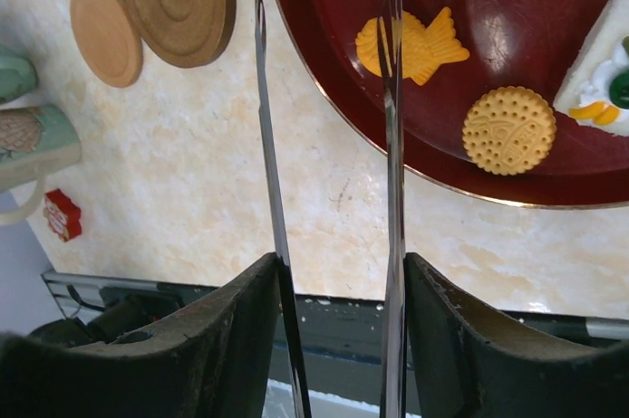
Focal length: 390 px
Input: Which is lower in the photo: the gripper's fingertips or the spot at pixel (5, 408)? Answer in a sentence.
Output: In the photo, the spot at pixel (5, 408) appears lower than the gripper's fingertips.
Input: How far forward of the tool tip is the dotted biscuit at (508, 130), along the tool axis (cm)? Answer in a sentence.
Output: For the fingertips to be even with the dotted biscuit at (508, 130), the arm must advance 8.6 cm.
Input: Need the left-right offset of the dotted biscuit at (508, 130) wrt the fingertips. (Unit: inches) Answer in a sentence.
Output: In the left-right direction, the dotted biscuit at (508, 130) is displaced from the claw by 3.5 in right.
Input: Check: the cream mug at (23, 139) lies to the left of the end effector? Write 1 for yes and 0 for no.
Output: 1
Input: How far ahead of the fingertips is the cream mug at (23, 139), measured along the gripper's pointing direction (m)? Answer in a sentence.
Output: The forward offset of the cream mug at (23, 139) from the gripper's fingertips along the approach axis is 0.234 m.
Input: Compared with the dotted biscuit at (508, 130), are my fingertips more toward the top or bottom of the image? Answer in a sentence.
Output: The fingertips are closer to the bottom edge than the dotted biscuit at (508, 130).
